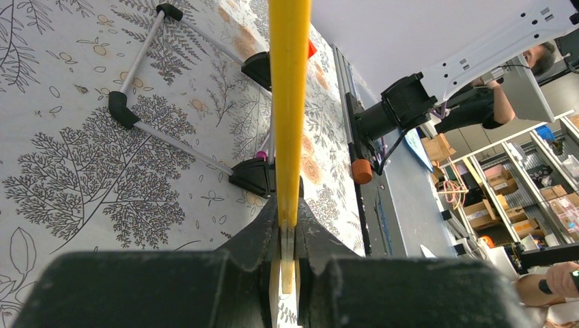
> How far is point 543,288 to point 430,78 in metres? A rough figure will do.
0.69m.
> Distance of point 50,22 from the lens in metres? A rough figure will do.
0.18m.
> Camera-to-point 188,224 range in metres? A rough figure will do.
0.20m.
